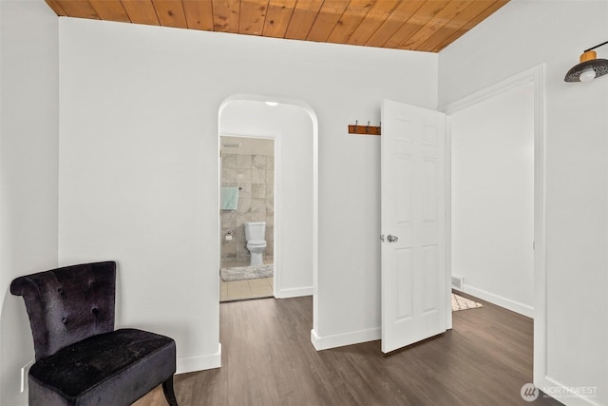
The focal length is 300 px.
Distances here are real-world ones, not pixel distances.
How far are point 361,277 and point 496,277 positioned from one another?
76.8 inches

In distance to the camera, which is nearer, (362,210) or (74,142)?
(74,142)

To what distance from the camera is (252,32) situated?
89.4 inches

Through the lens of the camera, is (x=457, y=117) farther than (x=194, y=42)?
Yes

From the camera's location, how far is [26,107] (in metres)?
1.67

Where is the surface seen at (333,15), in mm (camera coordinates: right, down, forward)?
(210, -1313, 2084)

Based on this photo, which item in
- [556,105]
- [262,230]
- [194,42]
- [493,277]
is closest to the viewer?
[556,105]

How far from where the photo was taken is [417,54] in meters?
2.71

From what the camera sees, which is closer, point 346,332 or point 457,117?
point 346,332

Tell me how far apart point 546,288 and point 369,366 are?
127 cm

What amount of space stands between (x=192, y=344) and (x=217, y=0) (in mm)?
2357

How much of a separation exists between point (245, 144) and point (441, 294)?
4.40 meters

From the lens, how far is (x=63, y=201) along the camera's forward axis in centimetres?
200

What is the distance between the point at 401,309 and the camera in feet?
7.91

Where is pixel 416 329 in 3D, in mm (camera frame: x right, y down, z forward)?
(945, 1061, 2494)

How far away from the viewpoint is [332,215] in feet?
8.13

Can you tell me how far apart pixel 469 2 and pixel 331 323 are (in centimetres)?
255

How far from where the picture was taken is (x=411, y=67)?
8.83ft

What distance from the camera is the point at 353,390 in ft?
6.27

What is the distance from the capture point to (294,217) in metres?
3.77

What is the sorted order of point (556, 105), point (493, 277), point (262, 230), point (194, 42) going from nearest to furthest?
point (556, 105) → point (194, 42) → point (493, 277) → point (262, 230)

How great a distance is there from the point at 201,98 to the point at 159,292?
1447mm

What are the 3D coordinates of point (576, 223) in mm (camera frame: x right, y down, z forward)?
(1545, 119, 1686)
